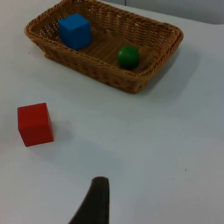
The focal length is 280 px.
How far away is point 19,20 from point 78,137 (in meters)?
0.422

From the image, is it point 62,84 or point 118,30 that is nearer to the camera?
point 62,84

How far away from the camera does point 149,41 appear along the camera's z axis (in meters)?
0.624

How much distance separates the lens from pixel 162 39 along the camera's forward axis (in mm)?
609

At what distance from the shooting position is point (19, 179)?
1.391ft

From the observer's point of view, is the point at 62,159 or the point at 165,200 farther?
the point at 62,159

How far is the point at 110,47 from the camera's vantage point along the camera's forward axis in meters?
0.630

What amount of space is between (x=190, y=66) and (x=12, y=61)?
38.1 cm

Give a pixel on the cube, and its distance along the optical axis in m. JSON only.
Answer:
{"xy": [35, 124], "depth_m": 0.428}

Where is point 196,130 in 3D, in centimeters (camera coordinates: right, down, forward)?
(14.2, 3.1, 48.8)

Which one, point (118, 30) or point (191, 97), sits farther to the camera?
point (118, 30)

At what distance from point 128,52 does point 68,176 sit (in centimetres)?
26.5

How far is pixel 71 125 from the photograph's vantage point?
19.55 inches

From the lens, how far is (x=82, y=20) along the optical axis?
0.604m

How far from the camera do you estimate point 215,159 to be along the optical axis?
44.9 centimetres

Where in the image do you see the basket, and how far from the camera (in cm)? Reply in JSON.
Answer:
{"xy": [89, 65], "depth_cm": 52.8}

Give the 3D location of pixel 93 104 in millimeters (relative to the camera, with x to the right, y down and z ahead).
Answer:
(-35, -14, 530)

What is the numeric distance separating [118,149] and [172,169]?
8.8 cm

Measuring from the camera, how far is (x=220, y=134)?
0.481 meters
